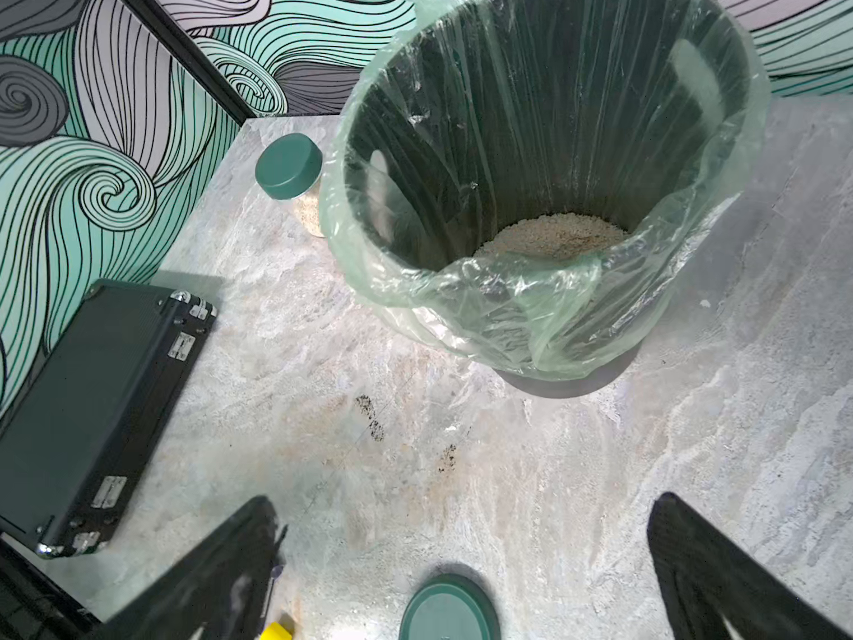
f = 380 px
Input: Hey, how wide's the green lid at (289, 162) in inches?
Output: 3.1 inches
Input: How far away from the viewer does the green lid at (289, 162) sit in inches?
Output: 18.0 inches
